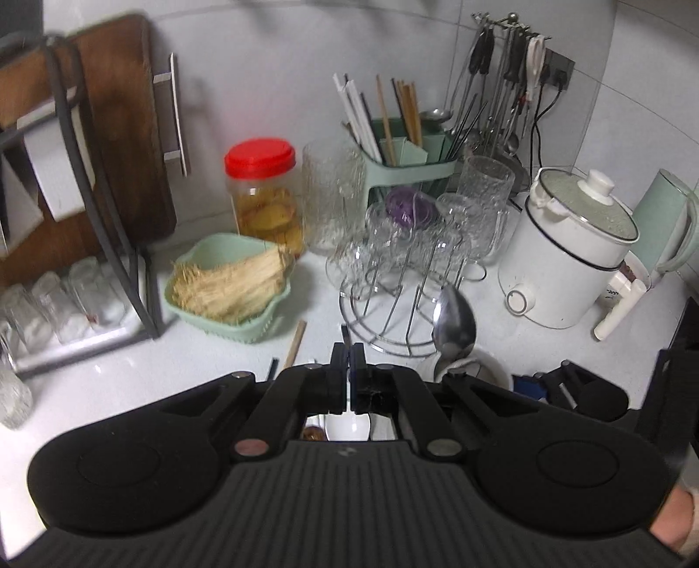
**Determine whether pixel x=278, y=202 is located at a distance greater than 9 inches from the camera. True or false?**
True.

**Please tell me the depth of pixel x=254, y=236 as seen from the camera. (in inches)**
Maybe 16.1 inches.

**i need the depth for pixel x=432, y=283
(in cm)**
Depth: 45.5 centimetres.

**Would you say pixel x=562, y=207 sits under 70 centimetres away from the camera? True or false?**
True.

